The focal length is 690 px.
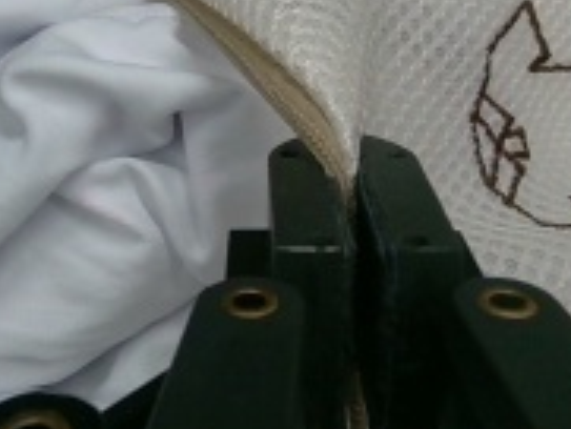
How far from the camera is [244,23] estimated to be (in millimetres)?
95

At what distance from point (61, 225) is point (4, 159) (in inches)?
0.58

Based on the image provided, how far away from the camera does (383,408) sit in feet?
0.262

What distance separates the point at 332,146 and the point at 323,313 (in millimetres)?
24

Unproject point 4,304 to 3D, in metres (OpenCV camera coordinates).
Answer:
(-0.045, 0.014, 0.111)

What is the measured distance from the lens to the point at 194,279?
0.119 meters

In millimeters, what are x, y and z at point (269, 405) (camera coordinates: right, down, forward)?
(-1, 15, 56)

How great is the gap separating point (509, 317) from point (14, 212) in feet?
0.231

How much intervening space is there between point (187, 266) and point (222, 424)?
0.202ft

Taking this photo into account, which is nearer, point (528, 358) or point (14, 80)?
point (528, 358)

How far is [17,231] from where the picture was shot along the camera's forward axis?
0.109 meters

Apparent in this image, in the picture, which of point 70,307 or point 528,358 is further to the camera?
point 70,307

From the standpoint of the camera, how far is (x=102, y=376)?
0.407ft

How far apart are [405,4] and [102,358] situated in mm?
98

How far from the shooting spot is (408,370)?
0.077 meters

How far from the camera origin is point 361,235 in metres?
0.086

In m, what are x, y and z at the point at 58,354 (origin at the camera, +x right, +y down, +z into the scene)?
(-0.038, 0.023, 0.115)

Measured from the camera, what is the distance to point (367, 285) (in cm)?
8.3

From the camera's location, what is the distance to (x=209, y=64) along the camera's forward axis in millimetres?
108
